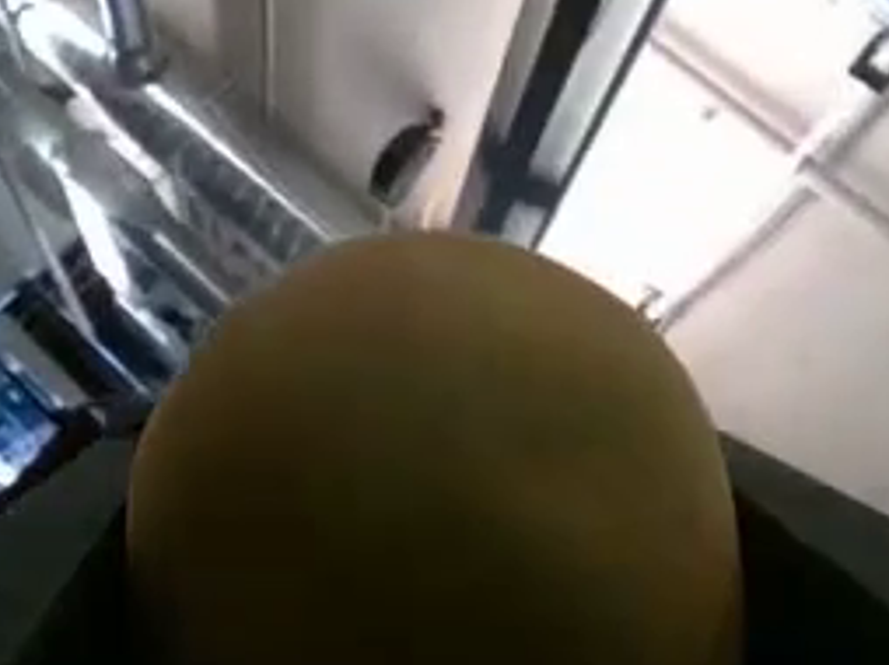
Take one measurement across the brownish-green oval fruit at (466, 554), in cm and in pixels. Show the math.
Real span ≈ 4.2 cm
Endpoints: (131, 554), (733, 554)
Span in pixels = 733 − 131 = 602 px
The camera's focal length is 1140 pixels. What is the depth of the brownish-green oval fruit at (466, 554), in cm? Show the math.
Depth = focal length × real span / span in pixels = 1140 × 4.2 / 602 = 8.0 cm
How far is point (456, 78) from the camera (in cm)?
348.2
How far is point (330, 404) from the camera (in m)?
0.077
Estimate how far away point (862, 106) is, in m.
2.507
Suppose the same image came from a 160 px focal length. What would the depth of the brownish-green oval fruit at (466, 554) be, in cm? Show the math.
Depth = focal length × real span / span in pixels = 160 × 4.2 / 602 = 1.1 cm
